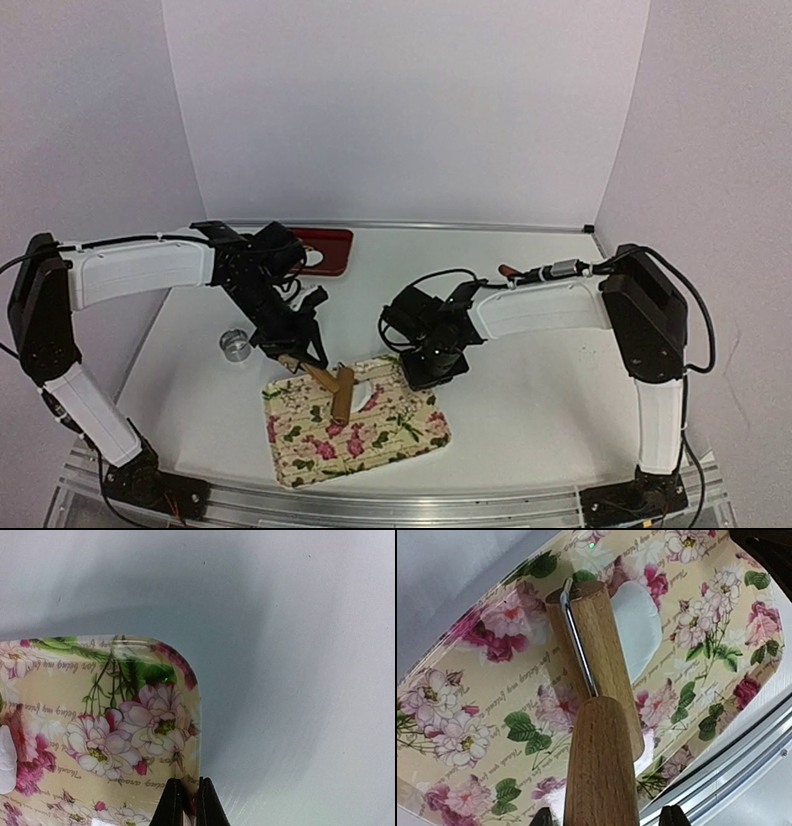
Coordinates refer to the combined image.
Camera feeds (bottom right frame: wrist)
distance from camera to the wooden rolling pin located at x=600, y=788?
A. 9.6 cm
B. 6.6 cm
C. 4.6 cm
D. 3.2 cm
A
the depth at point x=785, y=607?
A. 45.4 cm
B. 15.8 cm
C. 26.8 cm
C
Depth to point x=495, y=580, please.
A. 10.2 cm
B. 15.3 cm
B
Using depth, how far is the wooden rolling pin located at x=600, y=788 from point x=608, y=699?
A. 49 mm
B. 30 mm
A
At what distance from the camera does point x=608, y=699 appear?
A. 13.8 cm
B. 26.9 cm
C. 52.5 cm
A
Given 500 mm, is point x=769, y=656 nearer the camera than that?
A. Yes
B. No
A
